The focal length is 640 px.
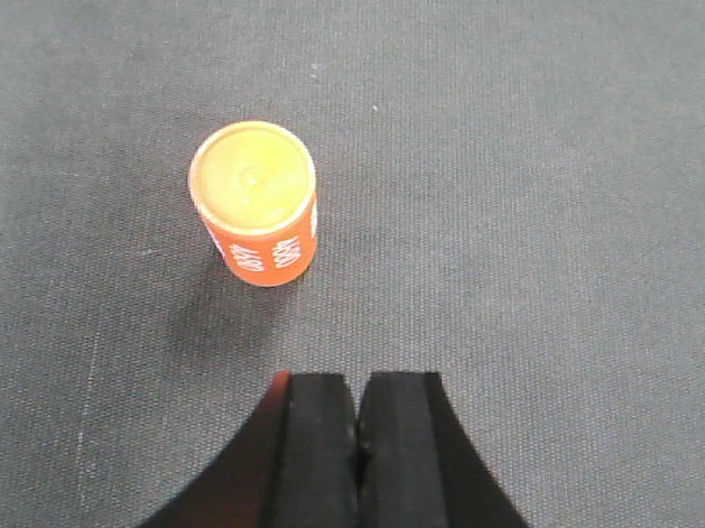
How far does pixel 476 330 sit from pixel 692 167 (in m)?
0.14

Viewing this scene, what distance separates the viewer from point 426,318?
0.959 feet

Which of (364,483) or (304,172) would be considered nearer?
(364,483)

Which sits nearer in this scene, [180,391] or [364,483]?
[364,483]

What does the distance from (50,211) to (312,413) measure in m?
0.25

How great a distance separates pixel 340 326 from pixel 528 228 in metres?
0.10

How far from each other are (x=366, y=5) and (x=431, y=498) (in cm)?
29.9

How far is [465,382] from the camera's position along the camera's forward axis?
0.938 ft

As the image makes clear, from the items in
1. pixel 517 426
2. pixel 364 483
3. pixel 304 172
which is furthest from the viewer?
pixel 517 426

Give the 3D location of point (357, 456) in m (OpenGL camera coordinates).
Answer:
(0.001, -0.028, -0.096)

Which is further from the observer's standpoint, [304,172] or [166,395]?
[166,395]

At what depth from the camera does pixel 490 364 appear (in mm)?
288

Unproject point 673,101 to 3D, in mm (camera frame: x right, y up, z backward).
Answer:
(161, 82, -325)

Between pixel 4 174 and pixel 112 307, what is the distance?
3.44 inches

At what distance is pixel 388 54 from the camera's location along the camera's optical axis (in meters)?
0.33

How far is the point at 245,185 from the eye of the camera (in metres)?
0.23

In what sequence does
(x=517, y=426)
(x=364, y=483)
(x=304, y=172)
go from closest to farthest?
(x=364, y=483), (x=304, y=172), (x=517, y=426)

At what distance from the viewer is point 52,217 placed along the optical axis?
0.30 metres

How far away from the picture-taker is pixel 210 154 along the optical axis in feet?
0.76

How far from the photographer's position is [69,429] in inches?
11.02

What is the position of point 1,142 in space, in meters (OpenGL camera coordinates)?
(-0.171, 0.059, -0.313)

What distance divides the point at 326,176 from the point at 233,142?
0.08 meters

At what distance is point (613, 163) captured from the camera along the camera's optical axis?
315 millimetres
